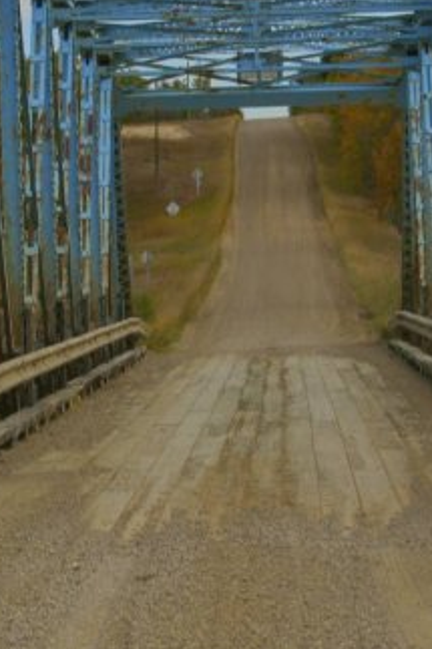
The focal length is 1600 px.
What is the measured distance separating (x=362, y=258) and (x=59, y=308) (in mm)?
44155

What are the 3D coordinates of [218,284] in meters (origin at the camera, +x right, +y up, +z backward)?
(0.07, 1.45, -57.84)

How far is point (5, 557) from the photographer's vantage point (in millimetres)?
8054

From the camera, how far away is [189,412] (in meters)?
16.5

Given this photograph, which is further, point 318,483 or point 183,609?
point 318,483

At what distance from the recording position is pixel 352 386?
20006 mm

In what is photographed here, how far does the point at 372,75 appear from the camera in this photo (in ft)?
134

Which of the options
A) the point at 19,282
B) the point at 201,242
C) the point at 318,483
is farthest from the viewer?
the point at 201,242

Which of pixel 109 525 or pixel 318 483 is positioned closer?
pixel 109 525

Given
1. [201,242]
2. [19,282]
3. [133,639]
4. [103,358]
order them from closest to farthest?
[133,639] → [19,282] → [103,358] → [201,242]

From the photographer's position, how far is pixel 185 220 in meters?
78.8

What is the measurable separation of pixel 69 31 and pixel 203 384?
621cm

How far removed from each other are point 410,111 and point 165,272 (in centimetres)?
3134

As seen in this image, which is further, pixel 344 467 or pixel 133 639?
pixel 344 467

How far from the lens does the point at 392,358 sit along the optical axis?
2706 centimetres

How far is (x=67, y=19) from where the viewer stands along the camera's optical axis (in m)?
22.8

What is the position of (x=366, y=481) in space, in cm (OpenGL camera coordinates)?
(101, -105, -1067)

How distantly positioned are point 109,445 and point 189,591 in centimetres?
633

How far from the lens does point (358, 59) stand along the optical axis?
28.8 metres

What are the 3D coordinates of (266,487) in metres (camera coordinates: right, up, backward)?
(0.33, -1.07, -10.50)

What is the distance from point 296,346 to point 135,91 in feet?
20.2

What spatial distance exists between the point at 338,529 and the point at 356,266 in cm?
5320

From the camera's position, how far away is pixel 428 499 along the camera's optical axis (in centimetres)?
976
